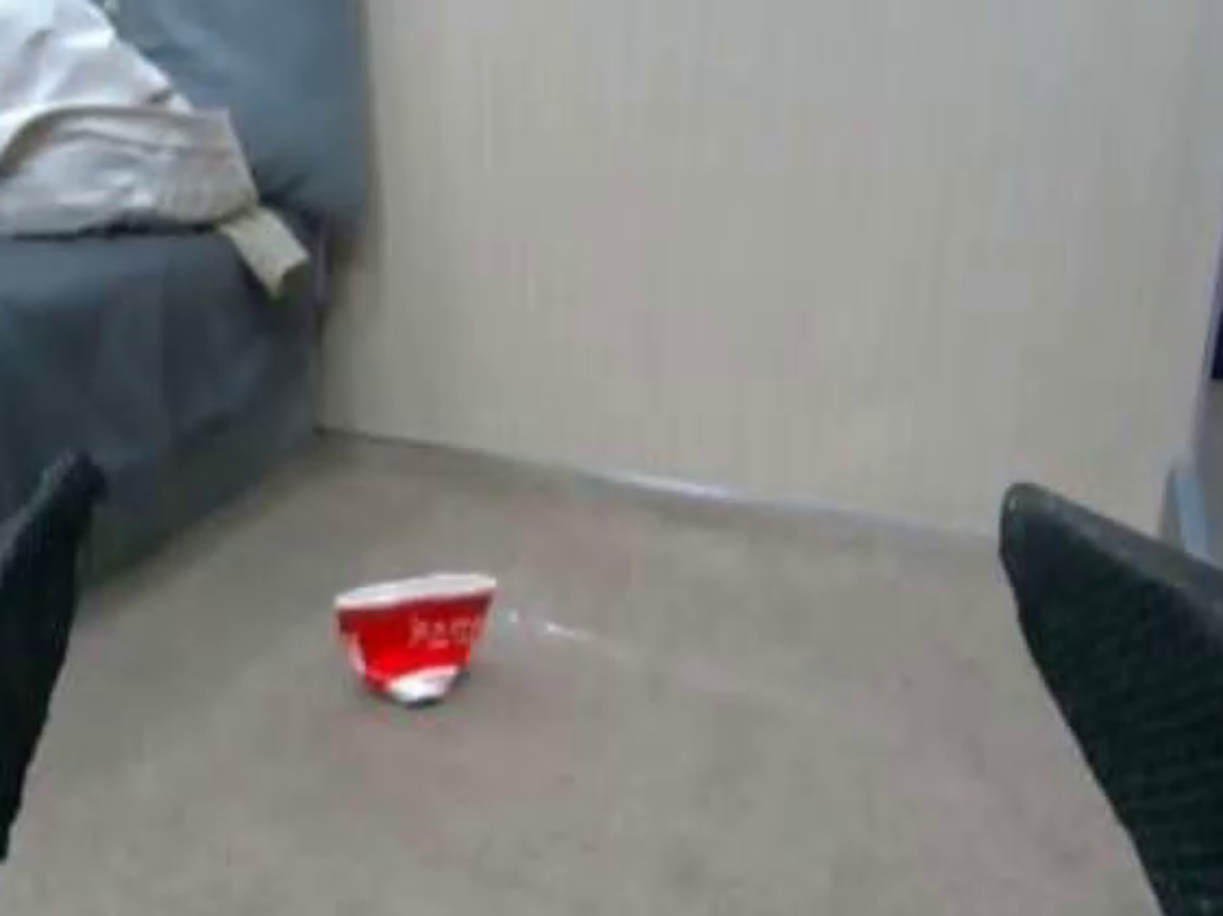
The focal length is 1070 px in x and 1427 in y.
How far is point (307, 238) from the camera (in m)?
1.523
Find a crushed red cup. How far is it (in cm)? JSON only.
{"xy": [408, 629], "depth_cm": 103.2}
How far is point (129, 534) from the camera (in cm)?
128.1
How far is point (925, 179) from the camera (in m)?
1.318
